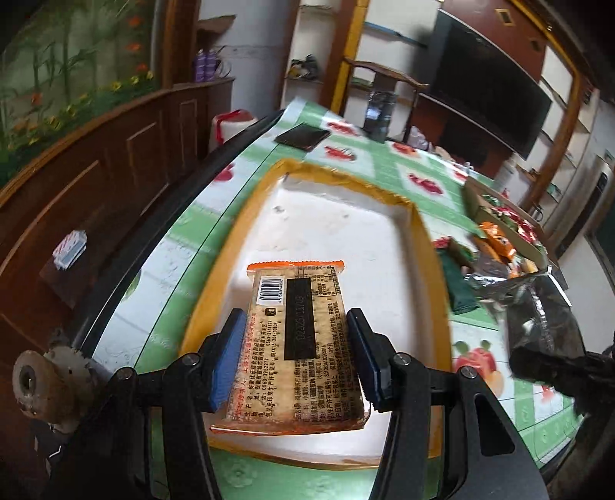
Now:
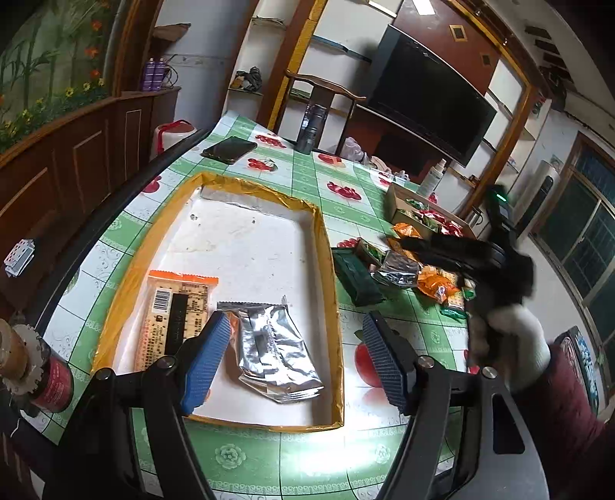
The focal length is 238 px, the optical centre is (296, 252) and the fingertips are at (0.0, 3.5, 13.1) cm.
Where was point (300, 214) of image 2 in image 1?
[393, 208]
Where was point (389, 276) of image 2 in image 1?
[482, 281]
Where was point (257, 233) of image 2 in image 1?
[350, 229]
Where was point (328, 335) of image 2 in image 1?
[437, 348]
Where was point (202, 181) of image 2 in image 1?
[286, 169]
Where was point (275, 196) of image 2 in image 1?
[366, 188]
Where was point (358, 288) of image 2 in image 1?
[455, 293]
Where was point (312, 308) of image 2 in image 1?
[415, 317]
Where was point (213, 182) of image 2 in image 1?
[299, 171]
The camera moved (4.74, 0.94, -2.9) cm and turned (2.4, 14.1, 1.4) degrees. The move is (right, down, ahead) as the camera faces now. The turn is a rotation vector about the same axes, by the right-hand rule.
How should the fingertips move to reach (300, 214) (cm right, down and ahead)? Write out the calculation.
In image 1: (393, 208)
Lens distortion: too large to triangulate
Depth by eye: about 35.4 cm
Right of the camera = (x - centre x) * depth / focal length = (300 - 296) * 35.4 / 238 = 0.6 cm
Down from the camera = (y - centre y) * depth / focal length = (214 - 252) * 35.4 / 238 = -5.7 cm
From the fingertips = (right, down, depth) - fingertips = (0.6, -5.7, 35.4) - (0.0, 3.5, 13.1) = (0.6, -9.2, 22.3) cm
Between the fingers? no
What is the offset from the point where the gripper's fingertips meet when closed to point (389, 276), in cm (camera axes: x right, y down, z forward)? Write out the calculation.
In image 1: (482, 281)
Lens distortion: too large to triangulate
Depth by eye: about 31.9 cm
Right of the camera: about 13.3 cm
Down from the camera: about 3.4 cm
From the fingertips = (right, down, depth) - fingertips = (13.3, 3.4, 31.9) - (0.0, 3.5, 13.1) = (13.3, -0.1, 18.8) cm
Between the fingers? no
